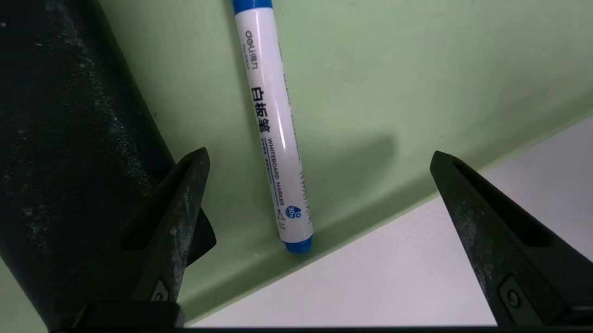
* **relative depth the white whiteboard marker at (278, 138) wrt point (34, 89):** 3.3 centimetres
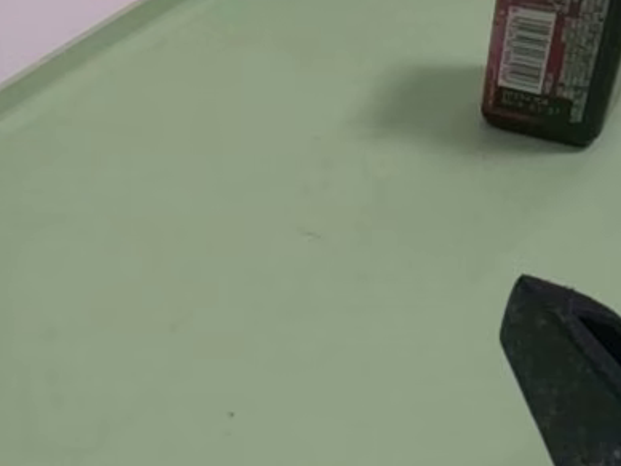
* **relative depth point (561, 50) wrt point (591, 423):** 26.3 centimetres
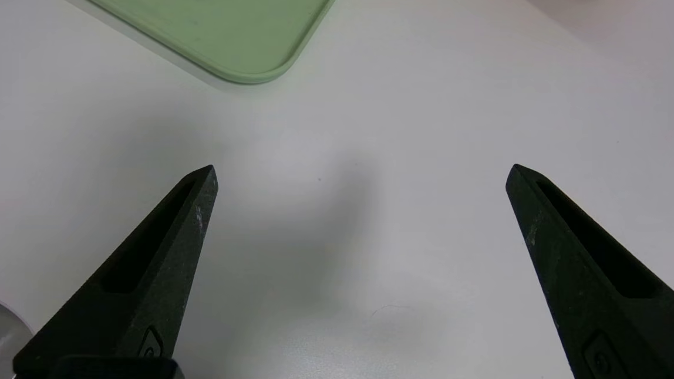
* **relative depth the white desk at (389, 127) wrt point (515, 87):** -4.7 centimetres
